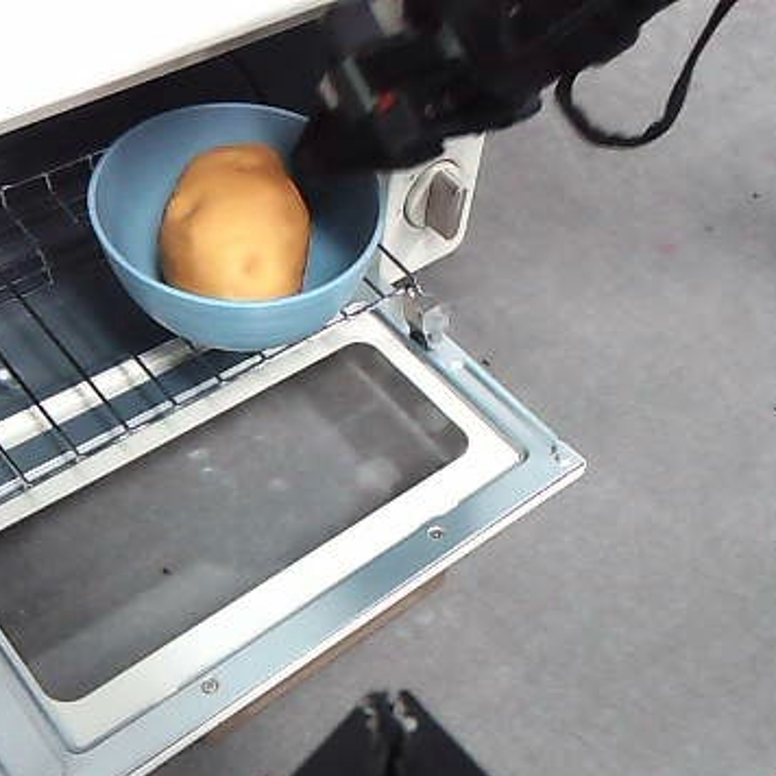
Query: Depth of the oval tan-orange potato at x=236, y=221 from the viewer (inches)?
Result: About 15.8 in from the camera.
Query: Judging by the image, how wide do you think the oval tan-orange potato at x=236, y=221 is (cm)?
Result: Maybe 6.2 cm.
